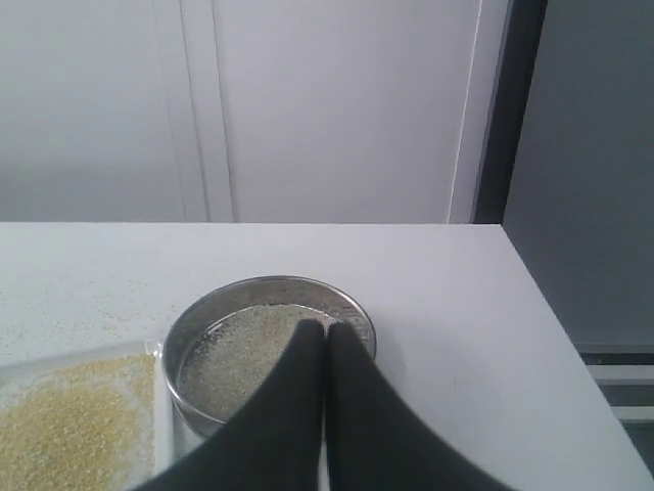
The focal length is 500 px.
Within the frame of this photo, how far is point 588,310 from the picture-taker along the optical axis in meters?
1.248

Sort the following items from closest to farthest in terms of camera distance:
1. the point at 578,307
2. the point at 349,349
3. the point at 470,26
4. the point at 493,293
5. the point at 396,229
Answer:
the point at 349,349, the point at 493,293, the point at 396,229, the point at 470,26, the point at 578,307

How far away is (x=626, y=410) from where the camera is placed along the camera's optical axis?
1.236m

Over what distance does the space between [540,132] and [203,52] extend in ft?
2.253

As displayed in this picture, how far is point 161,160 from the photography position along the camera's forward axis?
43.20 inches

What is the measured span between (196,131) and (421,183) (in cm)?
49.9

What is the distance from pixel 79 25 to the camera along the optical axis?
961mm

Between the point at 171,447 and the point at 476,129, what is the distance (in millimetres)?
852

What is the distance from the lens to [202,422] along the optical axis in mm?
437

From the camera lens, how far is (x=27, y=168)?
1.117m

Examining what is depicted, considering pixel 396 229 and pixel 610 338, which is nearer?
pixel 396 229

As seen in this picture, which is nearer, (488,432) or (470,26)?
(488,432)

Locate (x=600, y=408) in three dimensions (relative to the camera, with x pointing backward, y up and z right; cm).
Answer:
(-48.3, -17.4, 26.1)

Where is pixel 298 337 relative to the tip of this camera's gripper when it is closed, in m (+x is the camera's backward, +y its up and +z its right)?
(0.016, 0.009, -0.005)

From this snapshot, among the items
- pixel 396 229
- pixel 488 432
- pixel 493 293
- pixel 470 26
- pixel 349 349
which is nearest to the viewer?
pixel 349 349

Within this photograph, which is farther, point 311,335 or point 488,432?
point 488,432

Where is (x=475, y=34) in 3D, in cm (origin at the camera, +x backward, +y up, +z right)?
(-95.8, 35.9, 28.3)

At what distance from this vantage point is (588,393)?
499mm

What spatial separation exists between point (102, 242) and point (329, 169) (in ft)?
1.684

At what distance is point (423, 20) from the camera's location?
0.949 m

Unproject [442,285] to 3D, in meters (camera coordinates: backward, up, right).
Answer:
(-0.652, -0.079, 0.152)

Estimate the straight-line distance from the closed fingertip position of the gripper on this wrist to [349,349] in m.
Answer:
0.022

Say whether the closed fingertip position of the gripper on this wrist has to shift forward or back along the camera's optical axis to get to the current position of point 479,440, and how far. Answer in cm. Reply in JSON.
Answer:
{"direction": "forward", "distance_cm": 33.3}

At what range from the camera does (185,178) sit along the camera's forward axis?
3.671 ft

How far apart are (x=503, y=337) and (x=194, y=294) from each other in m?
0.374

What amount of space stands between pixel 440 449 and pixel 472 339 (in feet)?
1.729

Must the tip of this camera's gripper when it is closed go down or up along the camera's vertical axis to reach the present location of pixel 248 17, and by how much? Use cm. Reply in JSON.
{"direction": "up", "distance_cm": 41.9}
